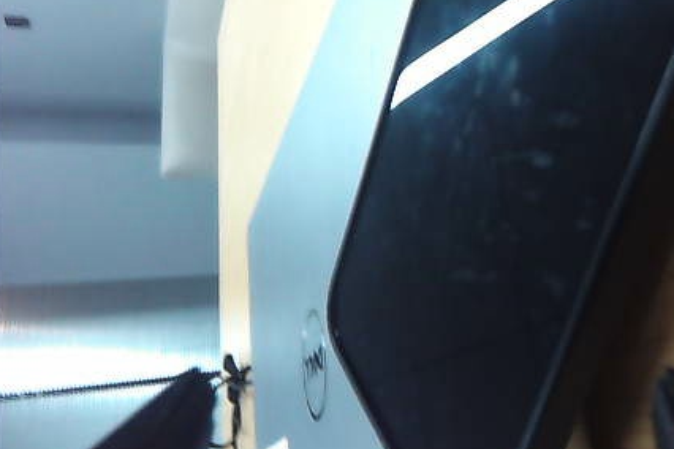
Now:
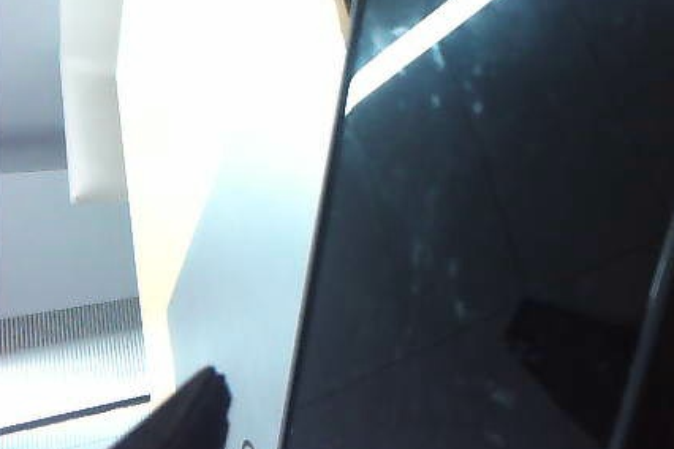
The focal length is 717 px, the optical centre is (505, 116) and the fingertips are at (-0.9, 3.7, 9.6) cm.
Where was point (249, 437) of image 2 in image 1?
[310, 304]
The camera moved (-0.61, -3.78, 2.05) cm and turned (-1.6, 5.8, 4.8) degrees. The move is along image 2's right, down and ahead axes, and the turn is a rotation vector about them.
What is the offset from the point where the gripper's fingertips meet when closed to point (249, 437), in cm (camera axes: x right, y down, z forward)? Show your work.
Match in image 1: (310, 304)
Lens distortion: small
With the camera's turn undone = (310, 304) rotated by (1.6, -5.8, -4.8) degrees = (248, 308)
Disparity in y = 308 - 437 = -129 px
Pixels from centre = 308 - 116 = 192 px
Depth = (focal length · move down - pixels from centre · move ahead) / disparity = (717 · (-3.78) - 192 · 2.05) / (-129) = (-2710.26 - 393.6) / (-129) = -3103.86 / (-129) = 24.1 cm
Right of the camera = (x - centre x) · depth / focal length = (249 - 505) · 24.1 / 717 = -8.6 cm
Down from the camera = (y - centre y) · depth / focal length = (437 - 116) · 24.1 / 717 = 10.8 cm
From the fingertips = (right, down, depth) - fingertips = (-8.6, 10.8, 24.1) - (-0.9, 3.7, 9.6) = (-7.7, 7.1, 14.5) cm
Between the fingers? no
